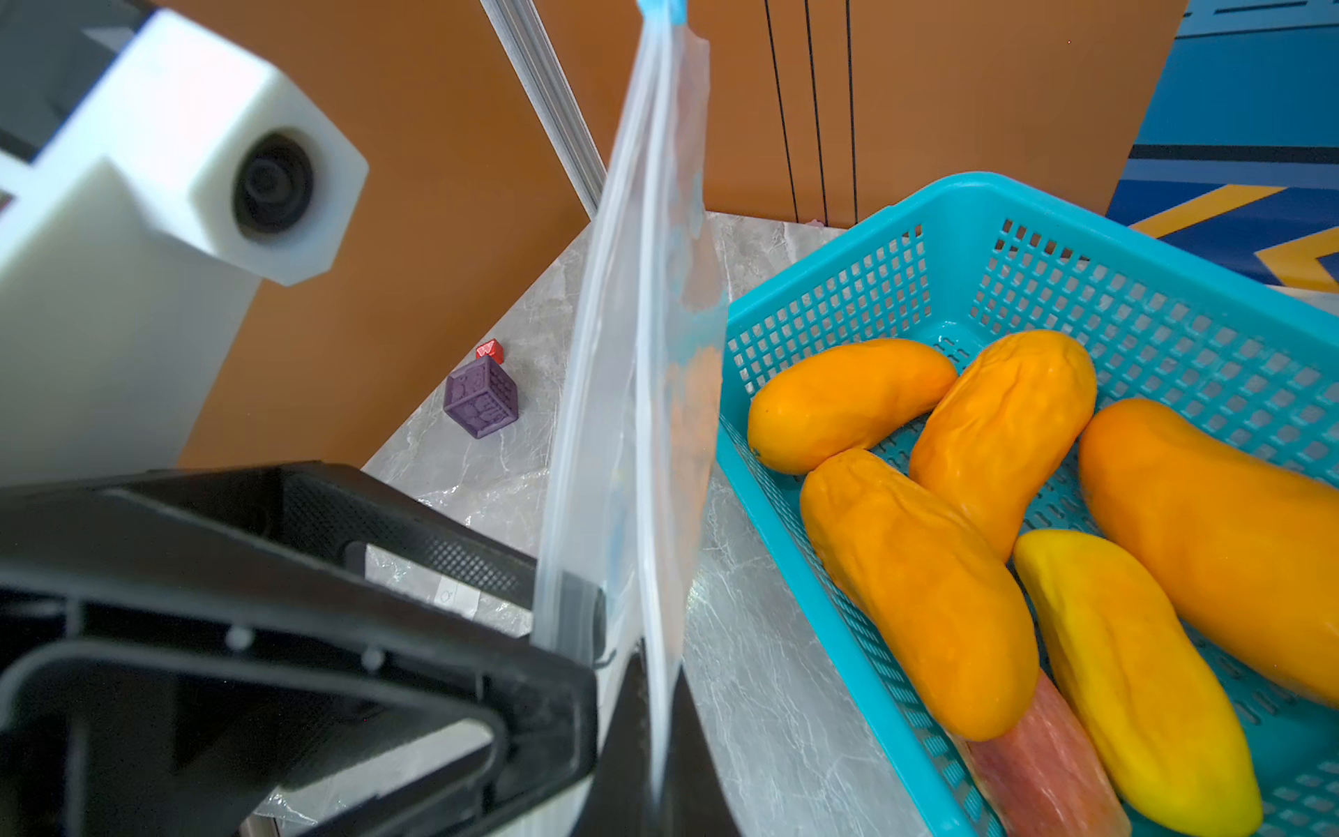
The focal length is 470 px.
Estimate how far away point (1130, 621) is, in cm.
21.7
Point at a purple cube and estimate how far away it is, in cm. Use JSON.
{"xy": [482, 398], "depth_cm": 49.1}
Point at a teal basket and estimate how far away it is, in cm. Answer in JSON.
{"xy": [941, 218], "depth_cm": 34.4}
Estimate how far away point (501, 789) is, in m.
0.069
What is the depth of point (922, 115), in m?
0.401
